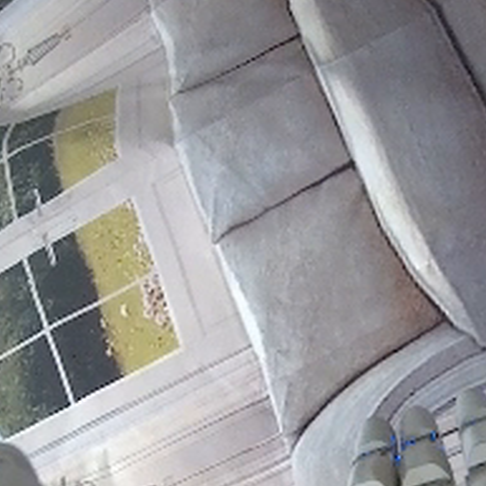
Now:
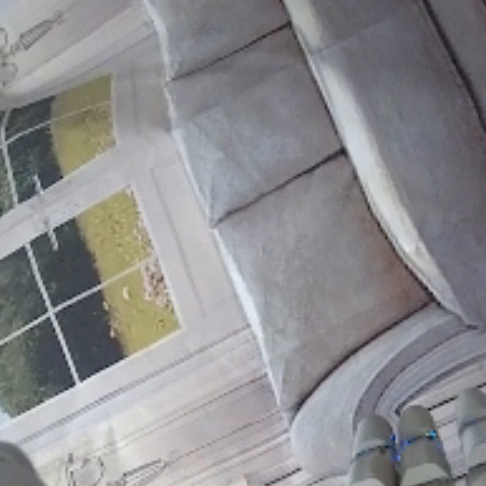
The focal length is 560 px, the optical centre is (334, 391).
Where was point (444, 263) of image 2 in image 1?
[456, 280]
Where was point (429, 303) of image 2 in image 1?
[441, 323]
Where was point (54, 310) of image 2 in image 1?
[49, 328]
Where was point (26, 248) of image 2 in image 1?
[23, 263]
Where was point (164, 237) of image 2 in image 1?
[165, 253]
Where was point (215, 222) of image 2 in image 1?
[217, 238]
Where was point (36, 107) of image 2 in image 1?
[39, 121]
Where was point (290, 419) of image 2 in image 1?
[292, 444]
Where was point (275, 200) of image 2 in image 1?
[280, 214]
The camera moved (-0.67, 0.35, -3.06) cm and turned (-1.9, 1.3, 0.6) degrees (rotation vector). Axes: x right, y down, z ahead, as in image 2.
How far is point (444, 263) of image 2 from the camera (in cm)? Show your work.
Match in image 1: (456, 280)
Lens distortion: small, but non-square pixels can throw off triangulation
Estimated depth: about 50.6 cm
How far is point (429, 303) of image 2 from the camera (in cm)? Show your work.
Match in image 1: (441, 323)
Lens distortion: small, but non-square pixels can throw off triangulation
Estimated depth: about 50.5 cm
